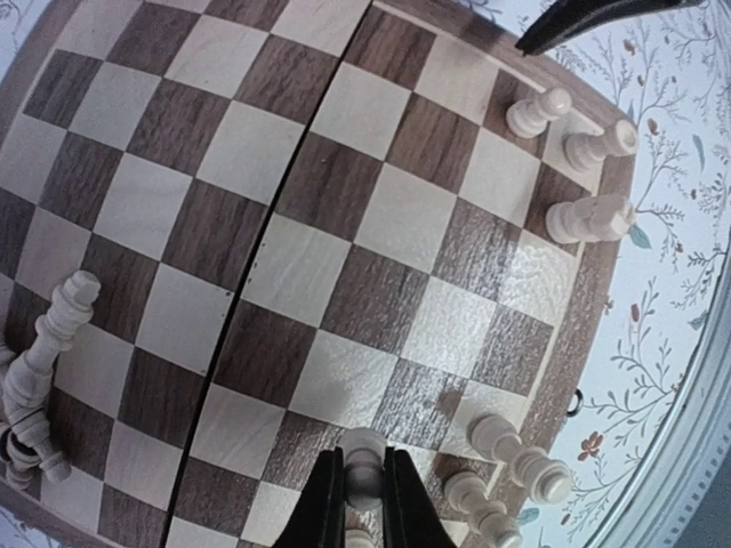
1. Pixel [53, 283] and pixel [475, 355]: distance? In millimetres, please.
approximately 160 mm
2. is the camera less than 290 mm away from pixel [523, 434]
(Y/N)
Y
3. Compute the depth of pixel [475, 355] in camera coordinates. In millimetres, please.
approximately 138 mm
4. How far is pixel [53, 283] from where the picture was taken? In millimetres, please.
approximately 112 mm
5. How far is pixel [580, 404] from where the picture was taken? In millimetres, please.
approximately 172 mm
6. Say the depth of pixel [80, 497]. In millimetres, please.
approximately 111 mm
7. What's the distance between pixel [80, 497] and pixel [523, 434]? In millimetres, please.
approximately 186 mm
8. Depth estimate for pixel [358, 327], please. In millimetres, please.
approximately 130 mm
